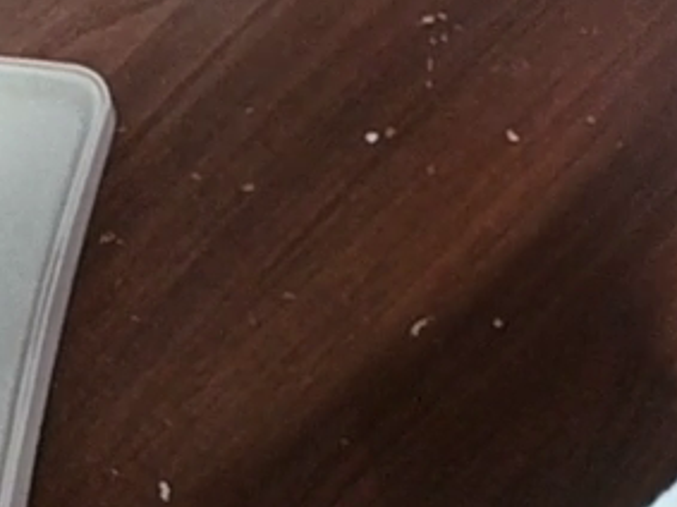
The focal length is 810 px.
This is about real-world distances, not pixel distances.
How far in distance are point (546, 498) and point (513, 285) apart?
0.063 m

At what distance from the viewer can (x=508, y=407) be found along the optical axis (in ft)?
0.732

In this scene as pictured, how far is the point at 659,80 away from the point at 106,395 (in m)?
0.206

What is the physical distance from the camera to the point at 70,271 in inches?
8.97

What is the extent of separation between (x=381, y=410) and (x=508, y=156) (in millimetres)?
89

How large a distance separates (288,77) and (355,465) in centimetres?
12.2

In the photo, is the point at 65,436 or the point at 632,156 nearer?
the point at 65,436

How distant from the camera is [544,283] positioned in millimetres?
235

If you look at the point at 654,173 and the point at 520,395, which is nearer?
the point at 520,395

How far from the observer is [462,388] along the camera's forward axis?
0.224 meters

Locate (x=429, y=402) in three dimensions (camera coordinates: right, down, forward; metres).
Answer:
(0.025, 0.042, 0.223)

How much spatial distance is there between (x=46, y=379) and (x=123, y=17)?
122mm

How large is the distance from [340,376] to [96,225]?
0.086 m

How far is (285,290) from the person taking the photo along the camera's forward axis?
232 mm

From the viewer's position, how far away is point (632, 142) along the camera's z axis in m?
0.251

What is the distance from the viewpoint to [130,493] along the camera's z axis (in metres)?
0.213

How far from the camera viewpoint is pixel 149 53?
10.07 inches

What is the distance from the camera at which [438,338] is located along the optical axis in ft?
0.751

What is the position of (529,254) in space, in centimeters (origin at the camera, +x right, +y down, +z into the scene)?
(5.7, 0.0, 23.8)

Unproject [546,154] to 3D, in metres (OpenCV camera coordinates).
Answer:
(0.065, -0.032, 0.248)
